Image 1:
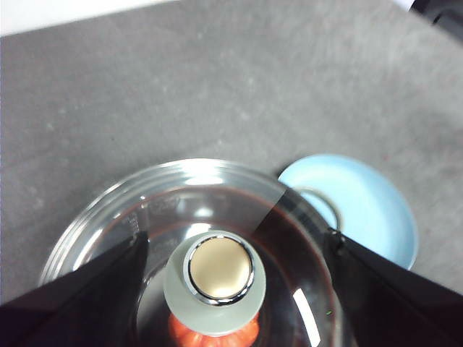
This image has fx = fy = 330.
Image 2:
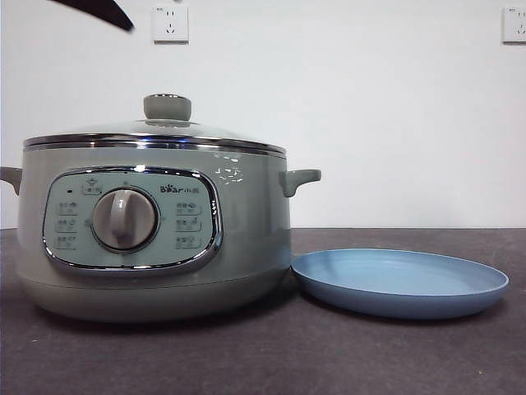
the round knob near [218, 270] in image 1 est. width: 4 centimetres
